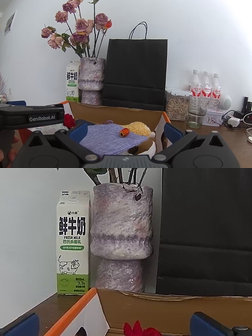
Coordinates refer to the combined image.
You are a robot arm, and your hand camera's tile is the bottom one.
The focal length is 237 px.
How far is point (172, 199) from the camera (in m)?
0.43
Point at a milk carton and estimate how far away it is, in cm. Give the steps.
Location: (73, 244)
Edges: (72, 294), (73, 191)
Apparent size = sqrt((73 - 72)^2 + (294 - 191)^2) = 103 px
Real size: about 23.0 cm
Depth = focal length * real size / apparent size = 237 * 23.0 / 103 = 52.9 cm
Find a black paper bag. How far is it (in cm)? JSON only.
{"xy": [222, 224], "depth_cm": 41.5}
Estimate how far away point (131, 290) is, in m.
0.48
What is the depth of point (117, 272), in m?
0.48
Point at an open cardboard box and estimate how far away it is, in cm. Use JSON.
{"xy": [181, 310], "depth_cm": 32.3}
